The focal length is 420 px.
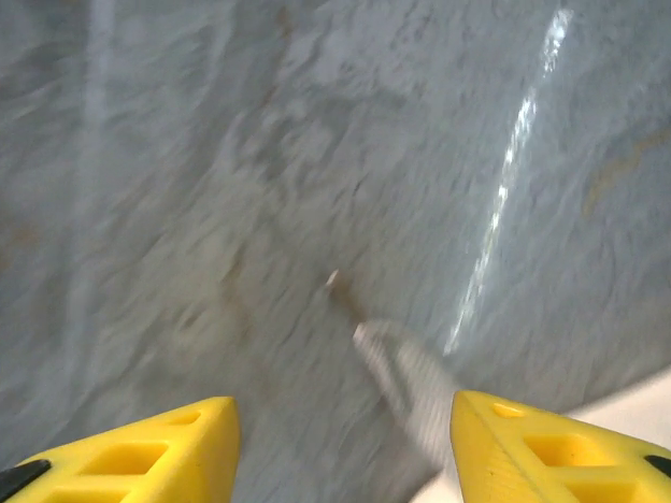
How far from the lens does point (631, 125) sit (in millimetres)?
114

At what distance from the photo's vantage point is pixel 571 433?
70 millimetres

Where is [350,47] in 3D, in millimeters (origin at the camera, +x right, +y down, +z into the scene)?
(3, -48, 99)

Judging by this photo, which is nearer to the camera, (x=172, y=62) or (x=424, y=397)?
(x=172, y=62)

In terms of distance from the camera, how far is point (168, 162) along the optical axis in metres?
0.100

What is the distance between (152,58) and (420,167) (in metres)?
0.068

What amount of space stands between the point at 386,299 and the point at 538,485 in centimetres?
6.6

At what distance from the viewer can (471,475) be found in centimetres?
8.0

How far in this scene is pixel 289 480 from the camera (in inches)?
5.09

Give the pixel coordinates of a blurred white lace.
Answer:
[409, 388]

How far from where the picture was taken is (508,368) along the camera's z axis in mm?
130

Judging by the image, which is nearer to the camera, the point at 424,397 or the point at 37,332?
the point at 37,332

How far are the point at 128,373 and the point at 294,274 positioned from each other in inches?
2.05

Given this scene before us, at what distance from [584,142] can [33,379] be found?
160mm

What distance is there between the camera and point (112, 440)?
0.236 ft

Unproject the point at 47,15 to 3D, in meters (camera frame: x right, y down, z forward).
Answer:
(-0.061, -0.050, 0.089)

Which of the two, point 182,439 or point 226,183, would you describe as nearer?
point 182,439

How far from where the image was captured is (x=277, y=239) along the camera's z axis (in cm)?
10.9
